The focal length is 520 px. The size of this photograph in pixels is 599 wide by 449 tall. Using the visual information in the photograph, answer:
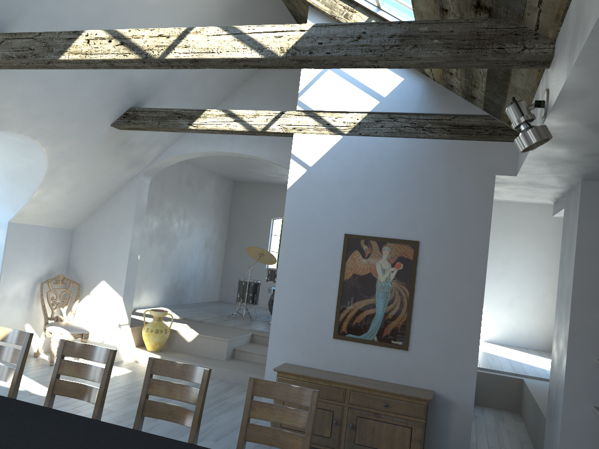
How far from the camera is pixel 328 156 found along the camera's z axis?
534cm

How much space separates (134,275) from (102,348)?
409 centimetres

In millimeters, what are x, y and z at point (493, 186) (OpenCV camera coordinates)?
(1804, -356, 4826)

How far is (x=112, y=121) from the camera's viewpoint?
6191 millimetres

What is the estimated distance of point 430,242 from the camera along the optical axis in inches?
195

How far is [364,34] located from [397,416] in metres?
3.21

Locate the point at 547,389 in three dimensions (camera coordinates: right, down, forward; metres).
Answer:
(3.19, 2.13, 6.69)

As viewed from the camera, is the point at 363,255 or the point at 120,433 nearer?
the point at 120,433

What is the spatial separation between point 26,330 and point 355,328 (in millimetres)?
4761

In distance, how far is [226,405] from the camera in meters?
5.99

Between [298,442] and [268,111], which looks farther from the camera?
[268,111]

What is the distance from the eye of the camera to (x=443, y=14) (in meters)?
3.57

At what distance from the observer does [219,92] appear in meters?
6.97

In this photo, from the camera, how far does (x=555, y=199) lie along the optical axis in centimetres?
576

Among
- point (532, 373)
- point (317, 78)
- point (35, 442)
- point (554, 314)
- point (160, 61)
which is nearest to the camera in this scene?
point (35, 442)

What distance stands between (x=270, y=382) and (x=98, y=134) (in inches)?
168

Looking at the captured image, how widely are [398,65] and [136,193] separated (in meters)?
5.17

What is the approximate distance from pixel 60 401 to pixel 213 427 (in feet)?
5.48

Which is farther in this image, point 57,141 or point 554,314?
point 554,314

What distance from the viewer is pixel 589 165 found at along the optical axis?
4021 mm

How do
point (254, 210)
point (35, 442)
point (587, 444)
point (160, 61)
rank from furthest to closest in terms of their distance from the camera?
point (254, 210), point (587, 444), point (160, 61), point (35, 442)

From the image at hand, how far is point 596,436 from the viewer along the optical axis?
4387 millimetres

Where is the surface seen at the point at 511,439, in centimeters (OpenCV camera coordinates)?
(244, 248, 598)
